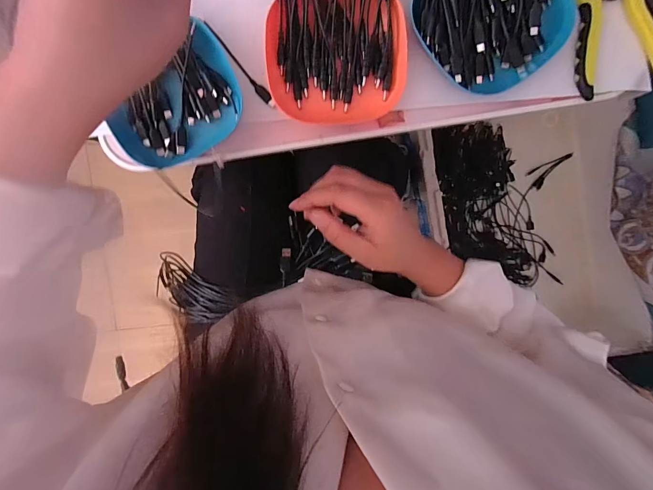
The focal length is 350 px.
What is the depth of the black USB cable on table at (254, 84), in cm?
37.6
